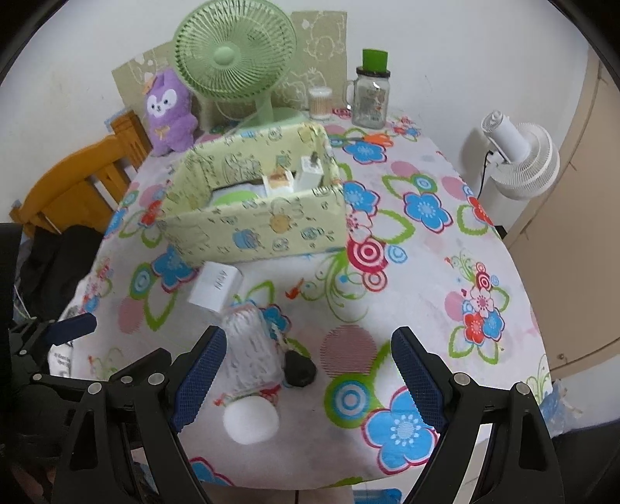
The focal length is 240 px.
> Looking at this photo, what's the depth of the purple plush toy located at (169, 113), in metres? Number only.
0.386
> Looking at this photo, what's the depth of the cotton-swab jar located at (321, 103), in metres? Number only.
0.449
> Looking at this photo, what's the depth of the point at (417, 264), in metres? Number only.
0.272
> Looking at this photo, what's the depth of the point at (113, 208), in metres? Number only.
0.647
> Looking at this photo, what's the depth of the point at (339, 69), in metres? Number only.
0.435
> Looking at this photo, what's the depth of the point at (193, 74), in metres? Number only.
0.270
